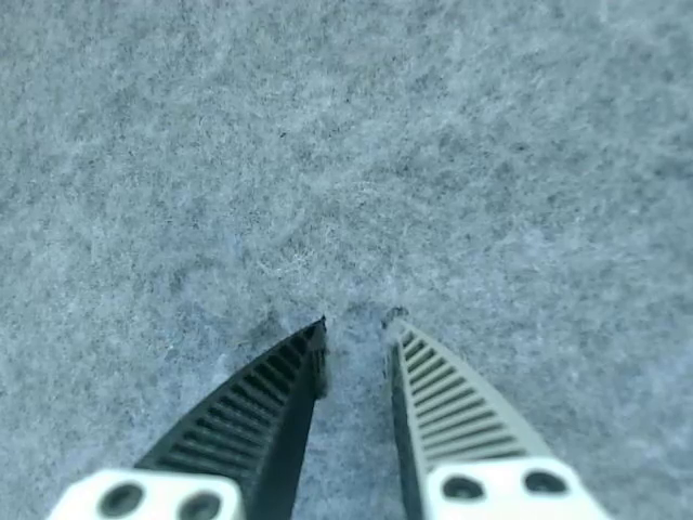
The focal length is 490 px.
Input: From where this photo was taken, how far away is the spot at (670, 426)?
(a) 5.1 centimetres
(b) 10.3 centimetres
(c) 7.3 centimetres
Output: b
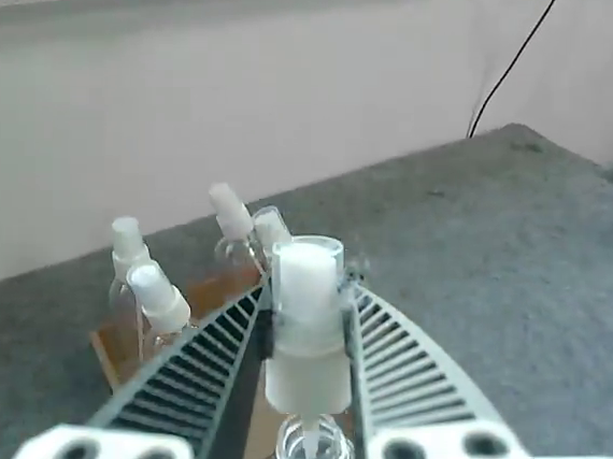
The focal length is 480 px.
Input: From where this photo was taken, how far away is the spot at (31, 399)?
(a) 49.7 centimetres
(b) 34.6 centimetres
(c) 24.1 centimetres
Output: b
